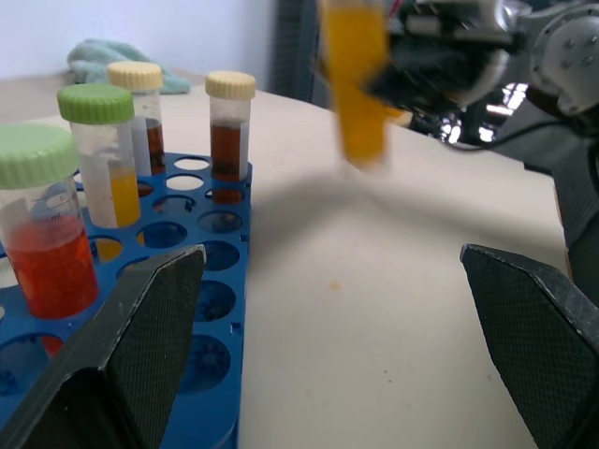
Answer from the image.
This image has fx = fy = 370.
Input: What is the depth value of the spot at (488, 25) in cm?
Output: It's 20.0 cm away.
Input: Judge whether the spot at (542, 352) lies more than 4 cm away from the camera.
Output: Yes
Input: Which is more close to camera, the spot at (279, 196) or the spot at (297, 304)?
Output: It looks like the spot at (297, 304) is nearer.
Input: closer one? the spot at (588, 326) / the spot at (188, 225)
Output: Should be the spot at (588, 326).
